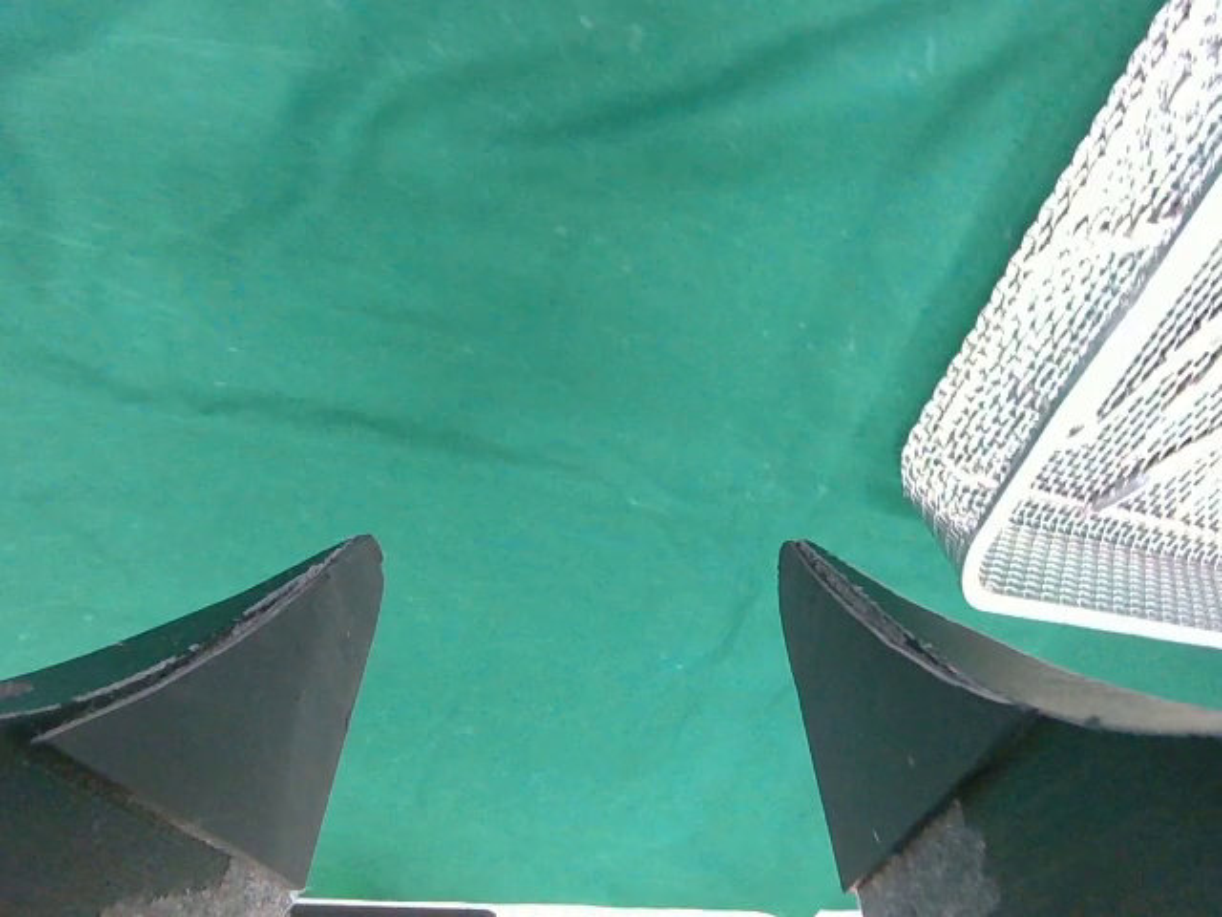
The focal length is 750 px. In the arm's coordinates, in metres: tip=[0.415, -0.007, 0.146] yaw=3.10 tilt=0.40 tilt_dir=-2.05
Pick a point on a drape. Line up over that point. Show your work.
Drape: at (535, 287)
Going straight down, the gripper lands at: (533, 331)
Offset right in the picture ≈ 0.001 m
Offset up in the picture ≈ 0.015 m
Picture right, in the arm's axes = (cos(yaw), sin(yaw)) = (cos(3.10), sin(3.10)) = (-0.999, 0.042)
Picture up, in the arm's axes = (-sin(yaw), cos(yaw)) = (-0.042, -0.999)
Move = offset right * picture right + offset up * picture up = 0.001 * (-0.999, 0.042) + 0.015 * (-0.042, -0.999) = (-0.002, -0.015) m
New position = tip + move = (0.415, -0.007) + (-0.002, -0.015) = (0.413, -0.022) m
Length of the move = sqrt((-0.002)^2 + (-0.015)^2) = 0.015 m
Already lined up (within 0.02 m)? 0.015 < 0.02, so yes
